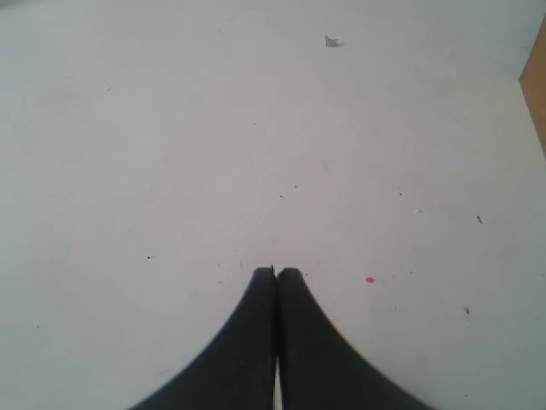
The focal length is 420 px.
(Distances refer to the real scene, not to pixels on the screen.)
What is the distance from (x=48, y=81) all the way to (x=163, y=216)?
27.5cm

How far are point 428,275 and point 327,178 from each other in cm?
10.7

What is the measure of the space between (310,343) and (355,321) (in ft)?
0.576

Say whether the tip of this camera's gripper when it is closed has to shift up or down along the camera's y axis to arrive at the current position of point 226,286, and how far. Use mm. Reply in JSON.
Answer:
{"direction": "down", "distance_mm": 31}

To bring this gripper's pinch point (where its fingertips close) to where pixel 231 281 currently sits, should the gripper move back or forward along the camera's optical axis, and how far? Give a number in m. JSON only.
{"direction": "forward", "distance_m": 0.147}

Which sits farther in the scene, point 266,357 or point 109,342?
point 109,342

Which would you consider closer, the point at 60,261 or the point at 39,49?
the point at 60,261

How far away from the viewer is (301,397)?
0.202ft

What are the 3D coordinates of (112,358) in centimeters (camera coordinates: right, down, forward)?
(-8.8, 9.6, 23.6)

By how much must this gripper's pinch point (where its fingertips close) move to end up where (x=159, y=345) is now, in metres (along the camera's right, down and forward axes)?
(-0.065, 0.058, 0.120)

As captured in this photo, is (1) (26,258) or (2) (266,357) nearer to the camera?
(2) (266,357)

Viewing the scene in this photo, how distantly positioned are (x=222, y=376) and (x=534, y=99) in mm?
402

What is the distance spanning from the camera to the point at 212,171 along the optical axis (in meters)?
0.347

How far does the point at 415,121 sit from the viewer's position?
1.249ft

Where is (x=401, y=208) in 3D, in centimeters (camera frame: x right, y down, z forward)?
(9.4, 1.6, 30.3)

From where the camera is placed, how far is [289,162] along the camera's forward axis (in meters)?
0.349

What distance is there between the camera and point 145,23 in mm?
584

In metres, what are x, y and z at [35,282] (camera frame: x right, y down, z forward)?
(-0.154, 0.063, 0.277)

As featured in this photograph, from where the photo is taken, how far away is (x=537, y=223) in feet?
0.942

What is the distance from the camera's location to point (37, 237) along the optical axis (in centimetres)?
30.6

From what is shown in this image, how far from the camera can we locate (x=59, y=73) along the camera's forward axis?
0.489 meters

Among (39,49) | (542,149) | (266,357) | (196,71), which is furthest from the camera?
(39,49)

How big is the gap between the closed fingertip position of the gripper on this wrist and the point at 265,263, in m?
0.157

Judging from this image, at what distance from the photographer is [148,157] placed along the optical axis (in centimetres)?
36.5

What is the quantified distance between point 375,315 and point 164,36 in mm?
453

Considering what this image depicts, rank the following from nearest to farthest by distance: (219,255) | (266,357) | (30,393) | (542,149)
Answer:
(266,357) → (30,393) → (219,255) → (542,149)

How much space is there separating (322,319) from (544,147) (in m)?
0.331
